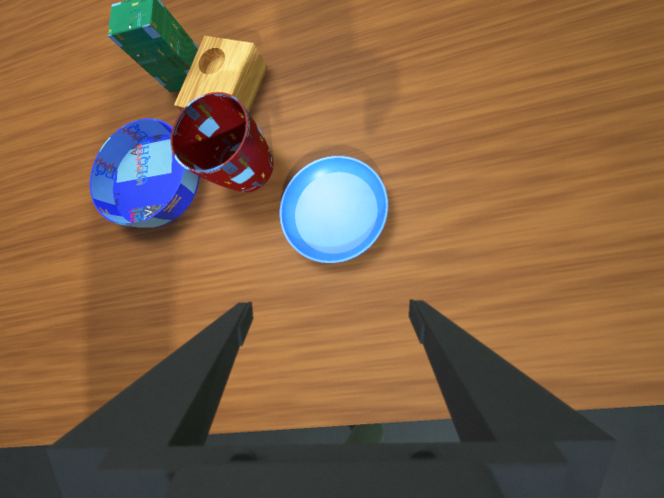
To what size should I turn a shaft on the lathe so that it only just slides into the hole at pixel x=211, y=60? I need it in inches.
1
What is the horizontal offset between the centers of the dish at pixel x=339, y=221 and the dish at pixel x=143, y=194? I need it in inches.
7
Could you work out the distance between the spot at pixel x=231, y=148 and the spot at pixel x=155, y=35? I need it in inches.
4
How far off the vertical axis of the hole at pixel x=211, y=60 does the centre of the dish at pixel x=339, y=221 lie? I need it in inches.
7
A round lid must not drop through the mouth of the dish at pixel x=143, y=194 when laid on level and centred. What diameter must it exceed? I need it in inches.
4
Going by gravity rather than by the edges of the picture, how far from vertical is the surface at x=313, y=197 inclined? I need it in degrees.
90
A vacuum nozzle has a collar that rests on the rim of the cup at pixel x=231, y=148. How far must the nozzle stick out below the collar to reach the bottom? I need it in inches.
2
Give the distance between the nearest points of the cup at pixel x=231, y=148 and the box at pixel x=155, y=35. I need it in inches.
3
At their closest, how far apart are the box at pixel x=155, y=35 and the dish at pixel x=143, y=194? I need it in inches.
2
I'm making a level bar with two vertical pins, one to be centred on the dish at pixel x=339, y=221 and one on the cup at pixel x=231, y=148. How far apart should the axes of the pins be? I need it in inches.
4
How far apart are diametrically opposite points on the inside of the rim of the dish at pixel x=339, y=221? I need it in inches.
3
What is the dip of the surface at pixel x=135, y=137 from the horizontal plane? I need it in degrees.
78
